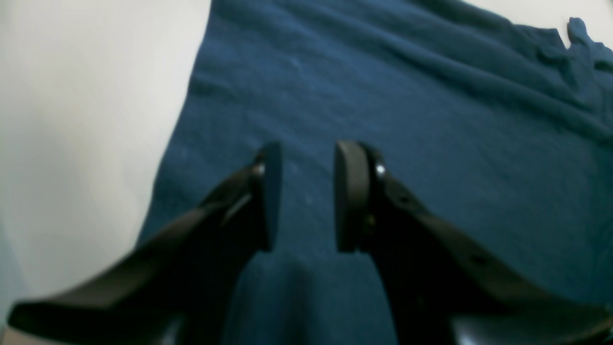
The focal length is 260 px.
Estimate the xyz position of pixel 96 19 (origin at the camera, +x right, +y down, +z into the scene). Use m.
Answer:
(-0.154, -0.112, 0.183)

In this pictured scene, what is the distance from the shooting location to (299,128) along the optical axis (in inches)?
7.97

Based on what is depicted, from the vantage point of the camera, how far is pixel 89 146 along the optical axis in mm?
164

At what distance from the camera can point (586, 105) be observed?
0.890 feet

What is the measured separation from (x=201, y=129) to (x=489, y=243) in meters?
0.247

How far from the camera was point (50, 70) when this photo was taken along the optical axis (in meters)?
0.169

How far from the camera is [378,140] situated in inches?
8.49

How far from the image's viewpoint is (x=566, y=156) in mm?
254

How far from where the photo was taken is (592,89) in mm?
283

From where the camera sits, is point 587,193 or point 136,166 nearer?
point 136,166

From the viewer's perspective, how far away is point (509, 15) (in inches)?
11.45

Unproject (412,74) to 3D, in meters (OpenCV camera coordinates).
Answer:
(0.092, -0.092, 0.239)

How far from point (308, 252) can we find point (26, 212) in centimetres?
17.0

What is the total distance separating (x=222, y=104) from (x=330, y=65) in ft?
0.317

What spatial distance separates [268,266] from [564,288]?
9.93 inches

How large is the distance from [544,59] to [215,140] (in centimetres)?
35.0

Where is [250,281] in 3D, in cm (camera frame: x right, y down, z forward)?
(-4.0, 6.9, 16.9)

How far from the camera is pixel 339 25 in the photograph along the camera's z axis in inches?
9.11

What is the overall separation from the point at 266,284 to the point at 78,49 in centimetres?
20.5

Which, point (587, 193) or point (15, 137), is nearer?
point (15, 137)
